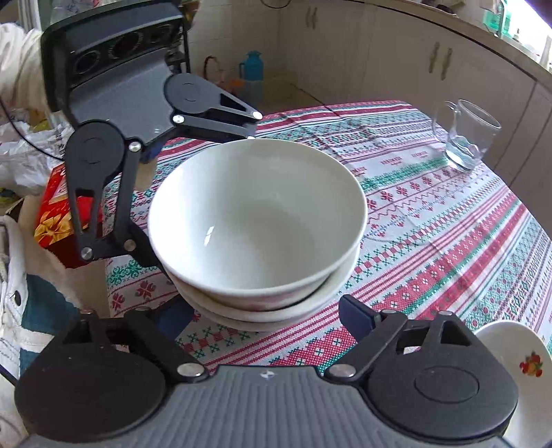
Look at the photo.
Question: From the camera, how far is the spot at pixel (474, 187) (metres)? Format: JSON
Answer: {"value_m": 0.292}

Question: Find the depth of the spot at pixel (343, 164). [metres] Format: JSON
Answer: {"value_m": 0.299}

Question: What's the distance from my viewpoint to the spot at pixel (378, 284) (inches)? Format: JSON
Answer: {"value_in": 7.9}

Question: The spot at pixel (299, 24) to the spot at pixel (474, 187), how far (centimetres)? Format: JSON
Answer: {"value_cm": 154.2}

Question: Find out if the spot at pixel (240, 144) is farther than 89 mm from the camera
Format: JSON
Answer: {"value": true}

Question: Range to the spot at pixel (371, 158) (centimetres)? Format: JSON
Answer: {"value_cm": 31.0}

